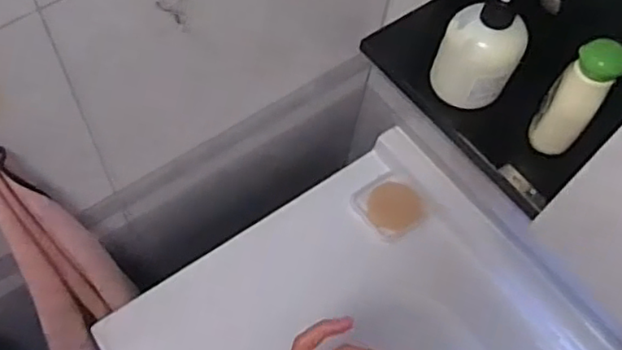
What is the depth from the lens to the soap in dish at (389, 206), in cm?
83.1
